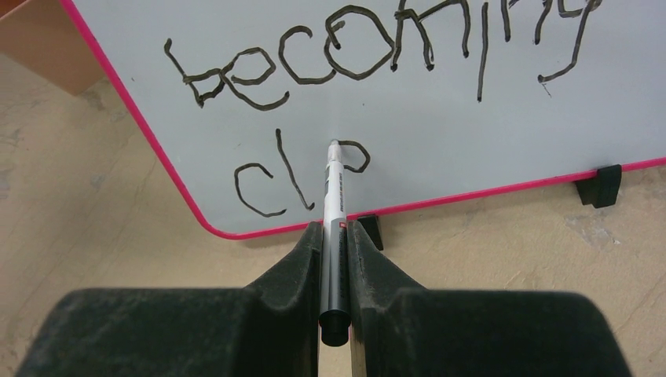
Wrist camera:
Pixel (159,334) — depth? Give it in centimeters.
3.2 cm.
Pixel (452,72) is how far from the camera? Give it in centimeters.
18.0 cm.
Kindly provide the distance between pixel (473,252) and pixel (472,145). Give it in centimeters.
8.4 cm.
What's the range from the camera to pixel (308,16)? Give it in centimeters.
16.3 cm.
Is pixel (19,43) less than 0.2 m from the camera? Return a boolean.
False
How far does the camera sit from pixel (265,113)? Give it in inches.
7.6 in.
